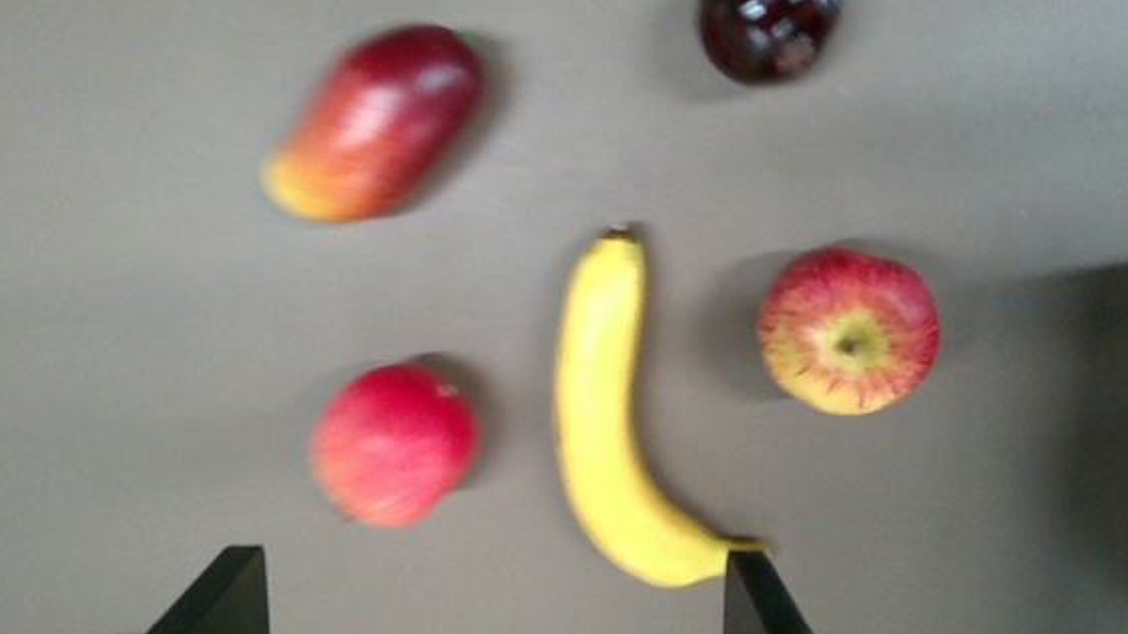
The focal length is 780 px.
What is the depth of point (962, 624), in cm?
40.0
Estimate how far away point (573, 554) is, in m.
0.433
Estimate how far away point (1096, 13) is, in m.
0.342
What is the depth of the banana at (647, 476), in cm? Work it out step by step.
Actual size ≈ 16.4 cm
Endpoints: (568, 286), (692, 582)
Apparent size = √((692 − 568)² + (582 − 286)²) = 321 px
Distance from the camera = focal length × actual size / apparent size = 780 × 16.4 / 321 = 39.9 cm
